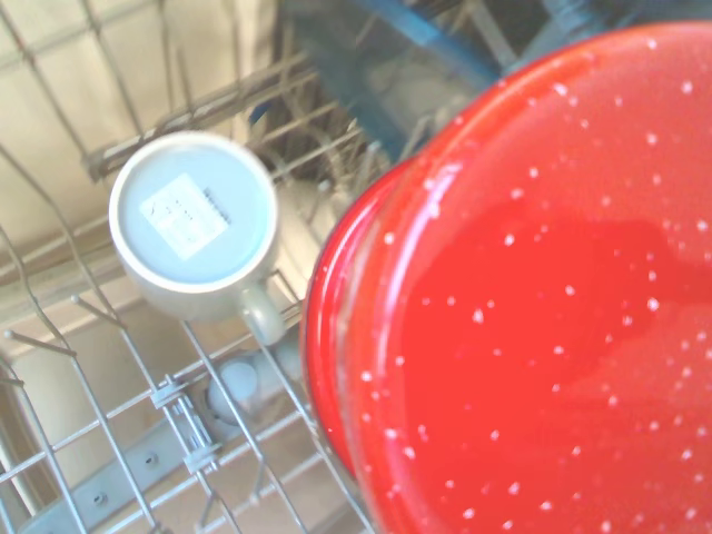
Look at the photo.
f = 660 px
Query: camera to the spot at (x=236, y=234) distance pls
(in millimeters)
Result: 313 millimeters
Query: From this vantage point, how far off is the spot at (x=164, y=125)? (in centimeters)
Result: 40.6 centimeters
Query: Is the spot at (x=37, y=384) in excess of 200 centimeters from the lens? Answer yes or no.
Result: no
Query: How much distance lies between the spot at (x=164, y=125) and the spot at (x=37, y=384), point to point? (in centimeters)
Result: 35.0 centimeters
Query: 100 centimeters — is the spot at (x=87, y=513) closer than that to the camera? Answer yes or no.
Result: yes
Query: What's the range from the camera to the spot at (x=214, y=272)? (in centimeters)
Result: 30.9 centimeters
